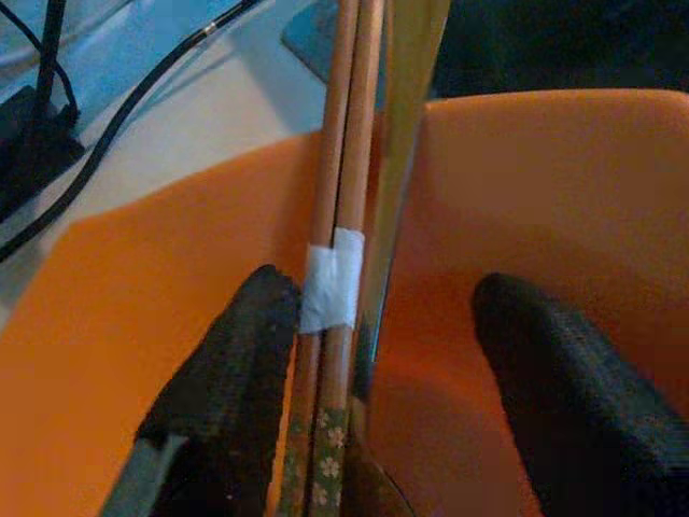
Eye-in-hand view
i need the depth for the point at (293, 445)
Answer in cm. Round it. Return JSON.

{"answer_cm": 9}

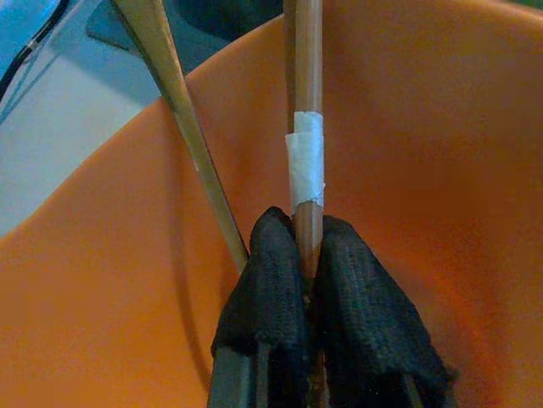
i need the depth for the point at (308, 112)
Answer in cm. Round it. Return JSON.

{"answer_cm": 8}

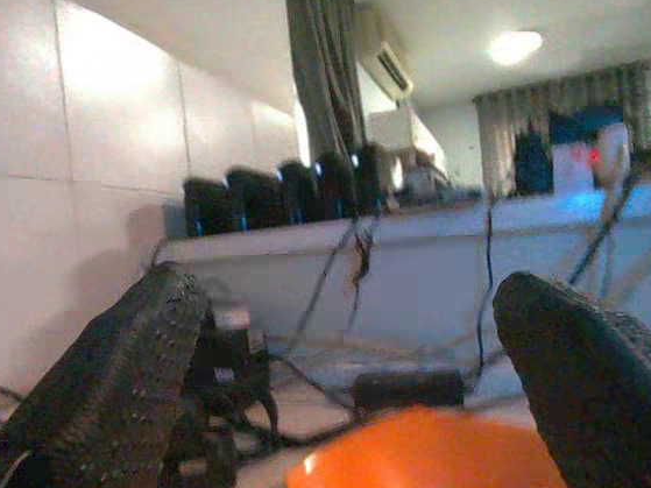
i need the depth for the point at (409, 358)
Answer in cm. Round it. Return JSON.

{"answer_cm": 62}

